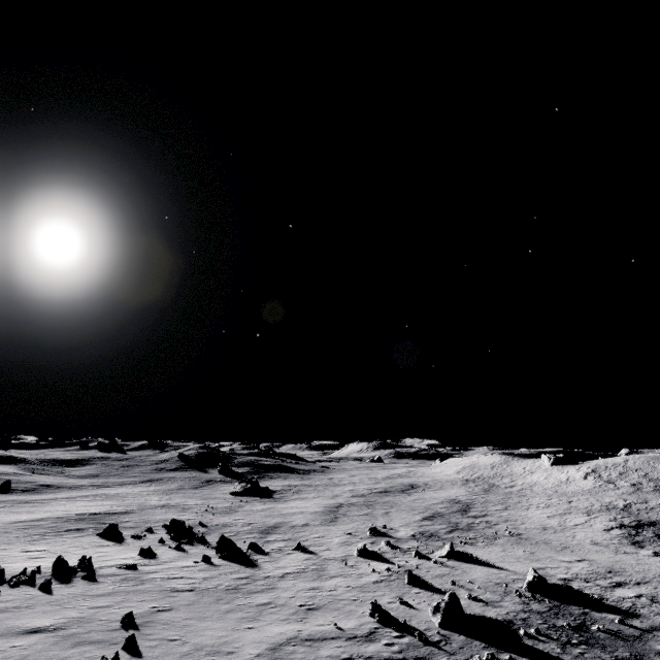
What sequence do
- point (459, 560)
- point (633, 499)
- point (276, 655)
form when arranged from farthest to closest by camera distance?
point (633, 499) > point (459, 560) > point (276, 655)

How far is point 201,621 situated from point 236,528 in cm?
2413

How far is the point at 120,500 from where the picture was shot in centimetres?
5169

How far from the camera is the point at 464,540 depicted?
29375 mm

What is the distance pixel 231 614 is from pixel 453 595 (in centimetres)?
1030

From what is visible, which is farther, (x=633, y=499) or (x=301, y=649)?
(x=633, y=499)

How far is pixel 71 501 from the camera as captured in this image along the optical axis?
1949 inches

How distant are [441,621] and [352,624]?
13.5 feet

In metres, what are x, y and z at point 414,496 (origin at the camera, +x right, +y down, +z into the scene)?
(14.87, 29.46, 58.38)

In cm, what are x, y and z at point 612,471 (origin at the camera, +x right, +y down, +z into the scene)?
(5216, 2622, 6103)

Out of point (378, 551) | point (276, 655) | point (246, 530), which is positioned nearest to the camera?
point (276, 655)

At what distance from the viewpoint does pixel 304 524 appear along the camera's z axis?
3753 centimetres

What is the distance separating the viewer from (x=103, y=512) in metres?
42.6

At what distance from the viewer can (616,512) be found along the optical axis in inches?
1615

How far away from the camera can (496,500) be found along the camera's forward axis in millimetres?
51688

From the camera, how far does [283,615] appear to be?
1479 cm

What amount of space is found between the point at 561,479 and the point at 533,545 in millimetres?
44196

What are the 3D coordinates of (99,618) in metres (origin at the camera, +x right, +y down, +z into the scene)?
(-9.01, 11.27, 12.90)

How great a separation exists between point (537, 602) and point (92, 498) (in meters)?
61.9

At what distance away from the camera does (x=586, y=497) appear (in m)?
49.6

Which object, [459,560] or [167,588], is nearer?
[167,588]

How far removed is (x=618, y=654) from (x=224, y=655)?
15.4m
